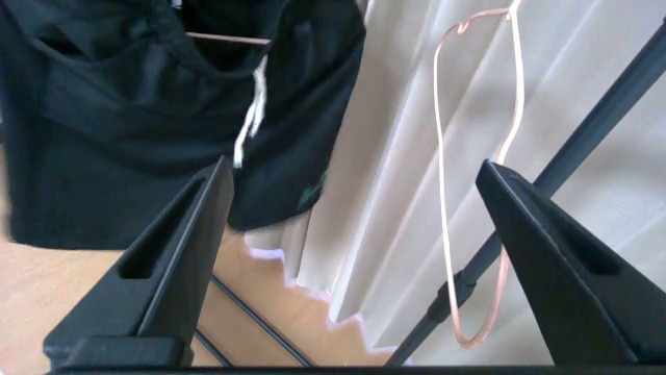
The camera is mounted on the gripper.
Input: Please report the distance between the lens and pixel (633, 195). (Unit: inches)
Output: 19.8in
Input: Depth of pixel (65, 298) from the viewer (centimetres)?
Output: 99.5cm
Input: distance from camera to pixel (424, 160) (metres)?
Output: 0.725m
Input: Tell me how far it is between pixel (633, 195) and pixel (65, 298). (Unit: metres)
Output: 1.401m
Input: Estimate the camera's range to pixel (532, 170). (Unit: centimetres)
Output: 57.7cm
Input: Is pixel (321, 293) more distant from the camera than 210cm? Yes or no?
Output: No
